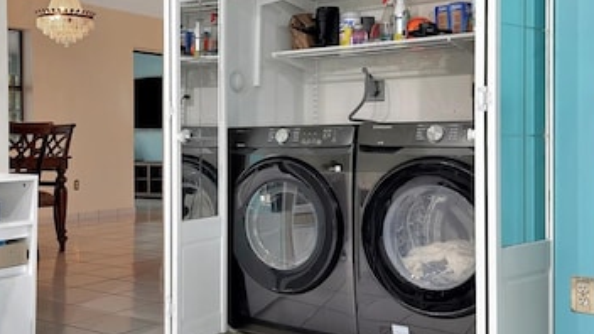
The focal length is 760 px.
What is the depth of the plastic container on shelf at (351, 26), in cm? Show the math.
Endpoints: (350, 11), (349, 46)
Physical size ≈ 16.1 cm
Apparent size = √((350 - 349)² + (46 - 11)²) = 35 px
Depth = focal length · physical size / apparent size = 760 · 16.1 / 35 = 349.6 cm
